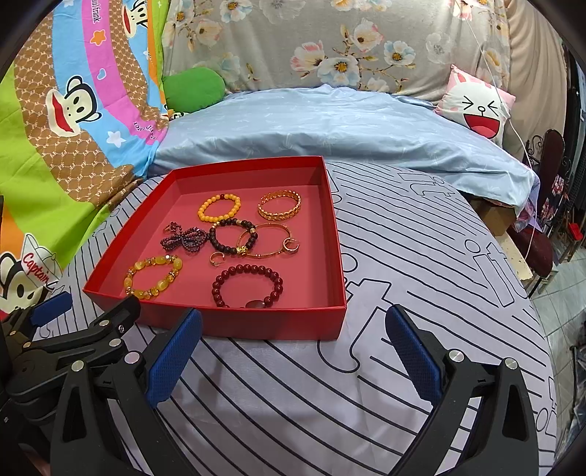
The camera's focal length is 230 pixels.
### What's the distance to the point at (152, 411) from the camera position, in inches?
1.6 in

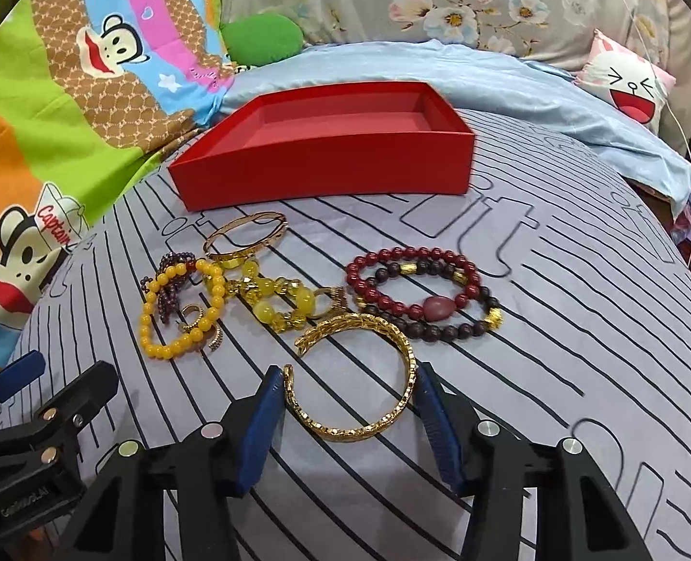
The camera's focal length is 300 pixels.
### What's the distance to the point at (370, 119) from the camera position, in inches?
13.7 in

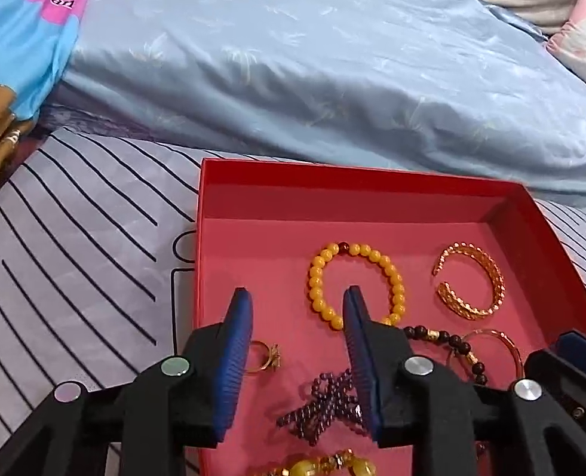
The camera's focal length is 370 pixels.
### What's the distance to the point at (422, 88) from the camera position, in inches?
13.4 in

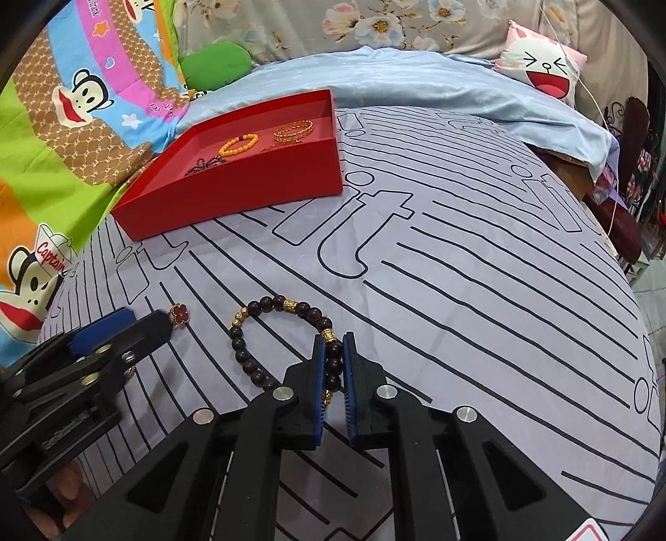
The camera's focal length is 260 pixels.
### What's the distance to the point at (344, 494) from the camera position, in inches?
3.3 in

